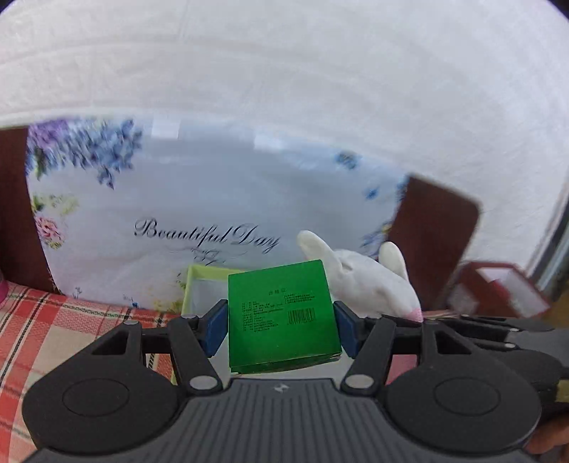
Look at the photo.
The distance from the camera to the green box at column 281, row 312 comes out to 13 centimetres.
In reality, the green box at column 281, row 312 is 5 centimetres wide.
